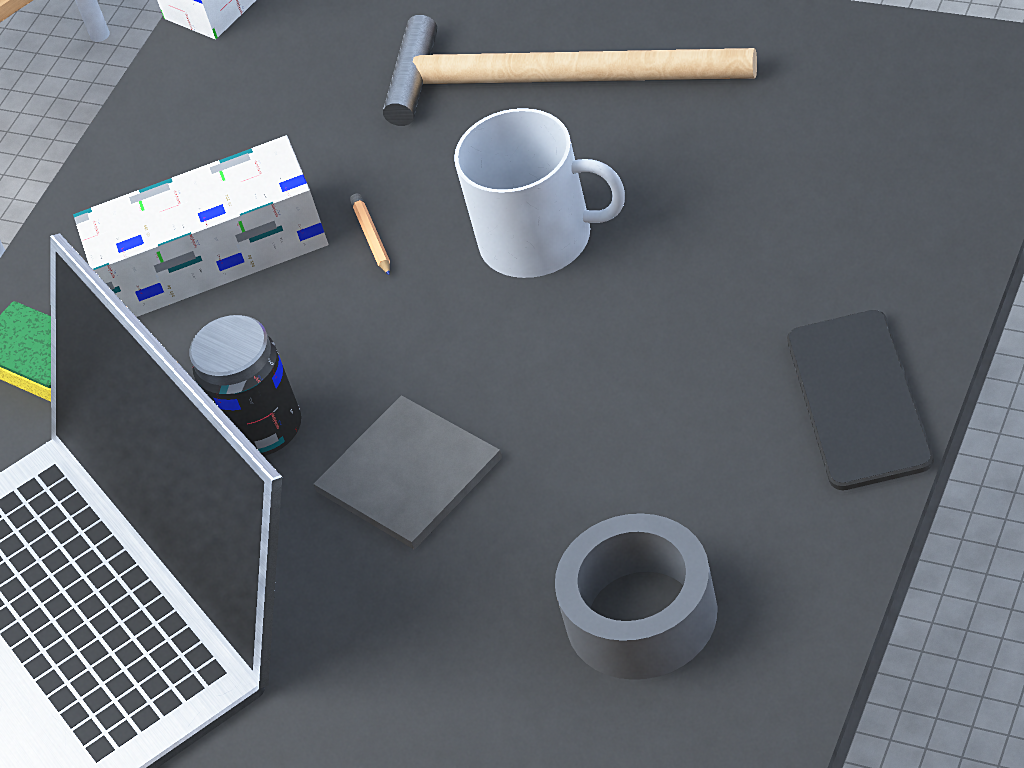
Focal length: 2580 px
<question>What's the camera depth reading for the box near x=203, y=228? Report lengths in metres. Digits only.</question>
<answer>2.06</answer>
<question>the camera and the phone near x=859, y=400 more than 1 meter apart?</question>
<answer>Yes</answer>
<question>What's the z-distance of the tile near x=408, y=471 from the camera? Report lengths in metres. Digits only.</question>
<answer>1.93</answer>
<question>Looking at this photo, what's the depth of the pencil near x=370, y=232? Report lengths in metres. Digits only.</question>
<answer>2.11</answer>
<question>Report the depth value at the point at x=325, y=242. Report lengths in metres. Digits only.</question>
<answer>2.11</answer>
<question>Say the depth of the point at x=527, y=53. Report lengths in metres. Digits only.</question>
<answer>2.19</answer>
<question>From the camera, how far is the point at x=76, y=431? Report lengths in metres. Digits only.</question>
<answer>1.97</answer>
